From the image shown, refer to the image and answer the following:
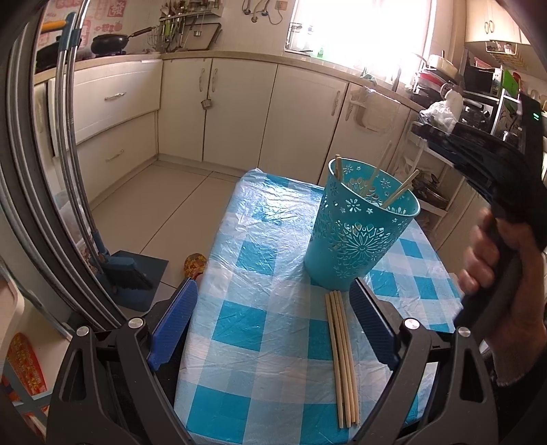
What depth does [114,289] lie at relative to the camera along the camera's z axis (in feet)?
1.62

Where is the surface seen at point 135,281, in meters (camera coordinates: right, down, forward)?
(-0.379, 0.163, 0.480)

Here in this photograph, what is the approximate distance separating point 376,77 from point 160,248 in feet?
5.92

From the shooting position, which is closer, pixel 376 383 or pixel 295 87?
pixel 376 383

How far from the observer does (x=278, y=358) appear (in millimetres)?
200

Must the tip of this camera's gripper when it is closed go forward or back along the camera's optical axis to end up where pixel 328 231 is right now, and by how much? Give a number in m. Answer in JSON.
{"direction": "forward", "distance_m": 0.115}

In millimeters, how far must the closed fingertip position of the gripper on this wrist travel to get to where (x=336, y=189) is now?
130

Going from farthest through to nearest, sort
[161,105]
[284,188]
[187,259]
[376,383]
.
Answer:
[161,105], [187,259], [284,188], [376,383]

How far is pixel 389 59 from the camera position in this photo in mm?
1064

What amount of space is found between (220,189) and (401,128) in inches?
43.05

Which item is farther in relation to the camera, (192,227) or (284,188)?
(192,227)

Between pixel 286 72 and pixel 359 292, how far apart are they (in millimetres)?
1108

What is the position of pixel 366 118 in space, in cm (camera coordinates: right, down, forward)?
(44.2, -48.5, 83.0)

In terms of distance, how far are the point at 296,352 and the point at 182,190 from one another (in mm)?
1116

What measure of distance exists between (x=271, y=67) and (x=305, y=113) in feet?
1.01

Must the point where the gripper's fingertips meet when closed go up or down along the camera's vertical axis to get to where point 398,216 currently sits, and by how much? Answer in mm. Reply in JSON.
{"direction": "up", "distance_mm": 41}

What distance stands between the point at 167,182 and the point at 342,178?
3.931 ft

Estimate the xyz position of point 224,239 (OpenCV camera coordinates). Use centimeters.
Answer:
(-7.5, 2.6, 32.5)

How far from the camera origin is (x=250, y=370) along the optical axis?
0.598 feet

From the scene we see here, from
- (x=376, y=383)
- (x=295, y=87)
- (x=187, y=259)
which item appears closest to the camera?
(x=376, y=383)

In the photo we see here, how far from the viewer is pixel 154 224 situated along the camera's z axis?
0.89 m

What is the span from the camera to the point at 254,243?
0.33 m

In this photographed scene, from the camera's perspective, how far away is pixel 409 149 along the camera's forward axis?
85.8cm

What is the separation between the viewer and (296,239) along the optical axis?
1.179 feet

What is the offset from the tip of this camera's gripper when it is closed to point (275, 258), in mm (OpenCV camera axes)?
(6, 20, 190)

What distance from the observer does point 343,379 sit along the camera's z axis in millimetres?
182

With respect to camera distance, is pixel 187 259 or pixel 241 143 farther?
pixel 241 143
